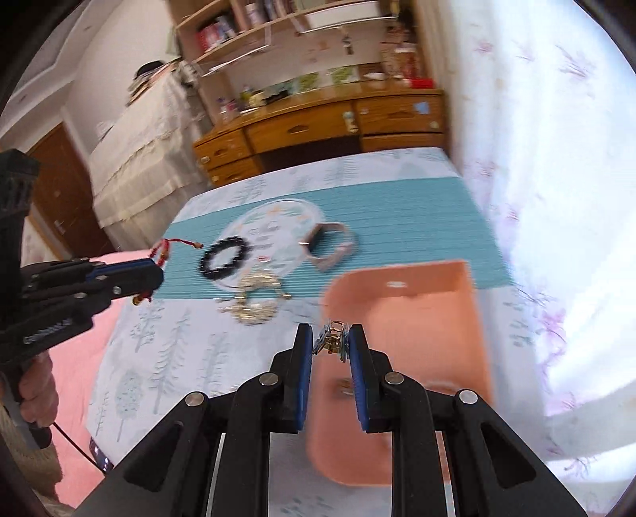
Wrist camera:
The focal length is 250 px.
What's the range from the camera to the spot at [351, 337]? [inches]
Approximately 4.3 in.
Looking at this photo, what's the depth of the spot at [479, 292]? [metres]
Close to 0.220 m.
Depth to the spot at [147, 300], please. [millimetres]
About 360 mm from the camera.
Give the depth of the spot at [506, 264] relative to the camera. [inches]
9.0 in.
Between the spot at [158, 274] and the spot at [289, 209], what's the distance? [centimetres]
About 29.2 cm.
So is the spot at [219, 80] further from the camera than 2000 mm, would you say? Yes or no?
No.
